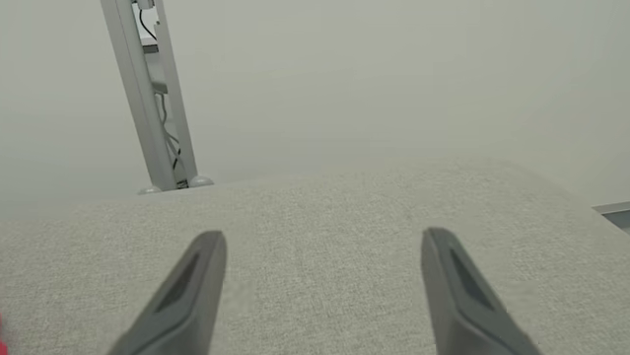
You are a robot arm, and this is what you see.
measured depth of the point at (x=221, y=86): 695 millimeters
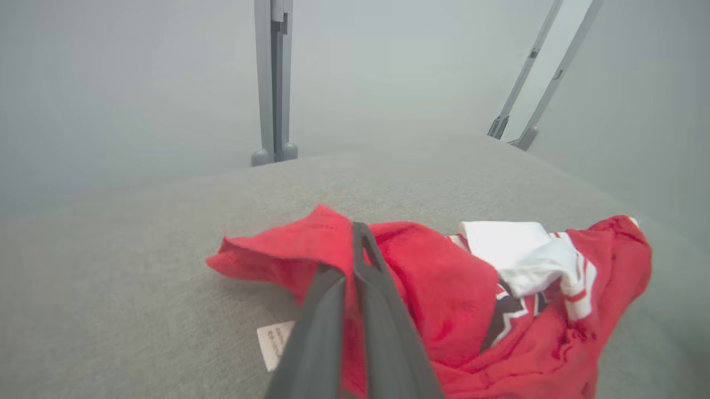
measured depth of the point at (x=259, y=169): 335 millimeters
